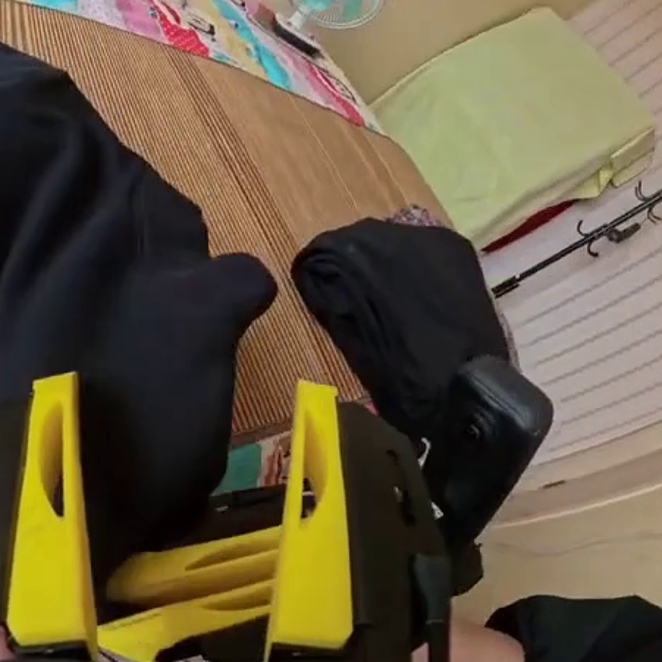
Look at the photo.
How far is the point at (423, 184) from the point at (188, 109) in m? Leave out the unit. 1.01
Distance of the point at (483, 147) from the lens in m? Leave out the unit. 2.09
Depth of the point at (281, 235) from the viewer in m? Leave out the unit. 0.66
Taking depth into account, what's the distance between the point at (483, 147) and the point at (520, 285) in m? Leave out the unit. 0.78
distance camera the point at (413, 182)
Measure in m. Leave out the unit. 1.40
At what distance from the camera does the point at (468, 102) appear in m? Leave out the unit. 2.10
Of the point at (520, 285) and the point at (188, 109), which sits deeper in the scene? point at (520, 285)
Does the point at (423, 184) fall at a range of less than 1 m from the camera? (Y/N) N.
